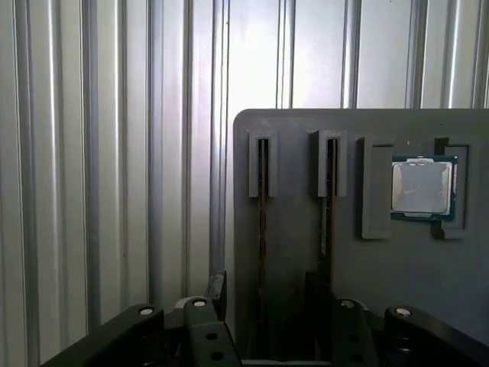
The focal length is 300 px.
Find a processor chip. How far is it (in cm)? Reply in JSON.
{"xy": [423, 180], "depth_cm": 16.8}
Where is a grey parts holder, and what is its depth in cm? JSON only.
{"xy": [425, 265], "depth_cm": 18.0}
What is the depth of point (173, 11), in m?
0.18
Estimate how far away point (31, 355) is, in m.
0.20
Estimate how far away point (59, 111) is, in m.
0.18
